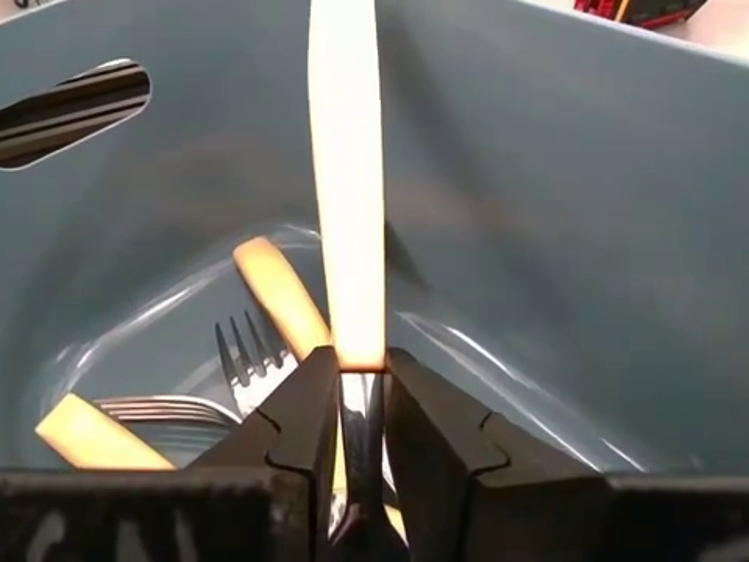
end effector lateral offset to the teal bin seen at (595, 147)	0.06 meters to the right.
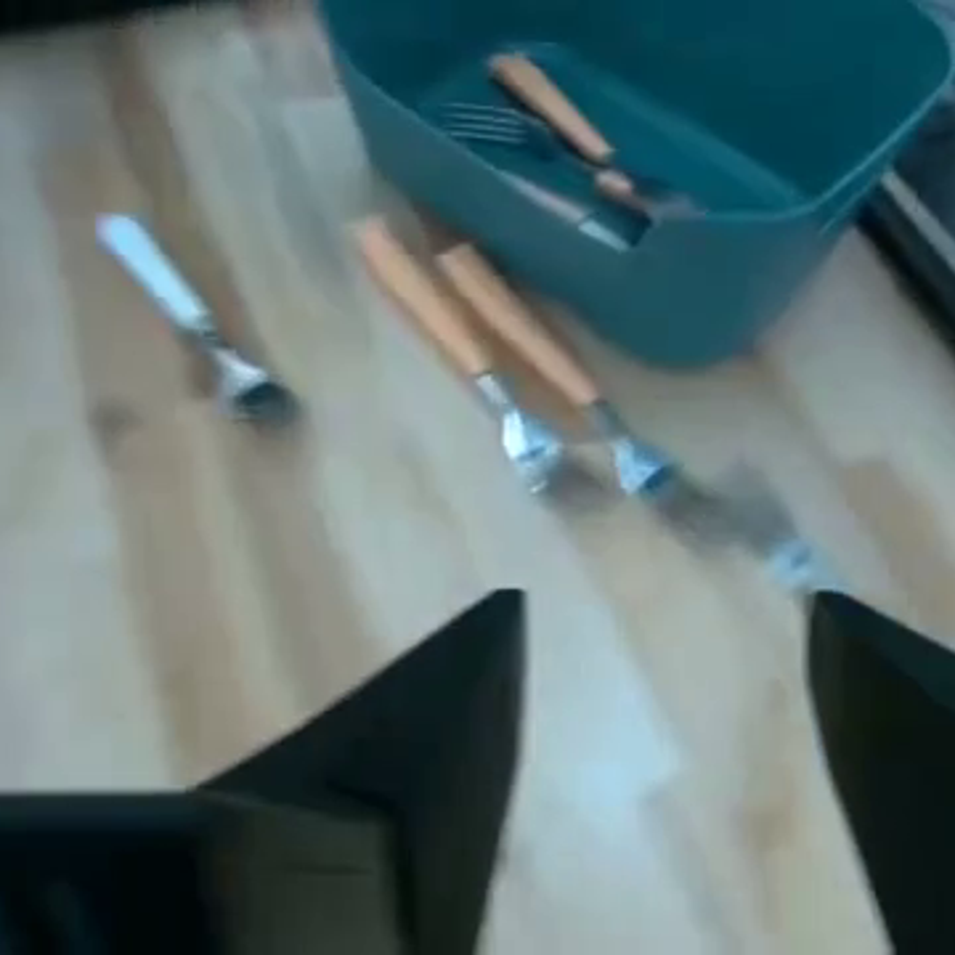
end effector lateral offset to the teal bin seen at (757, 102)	0.08 meters to the right.
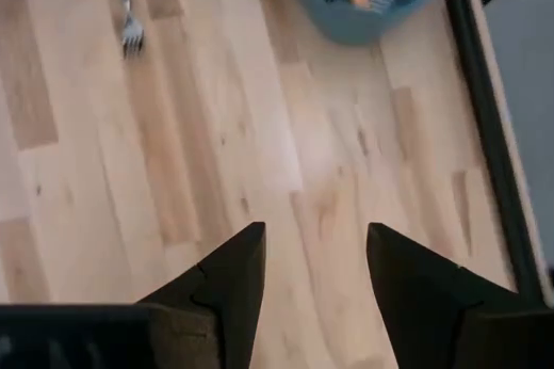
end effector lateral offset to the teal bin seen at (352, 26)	0.07 meters to the right.
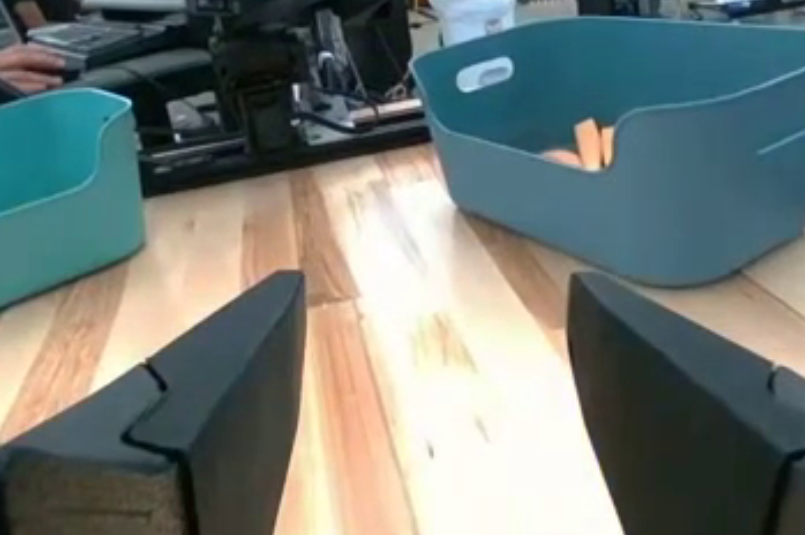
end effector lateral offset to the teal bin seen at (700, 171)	0.17 meters to the right.
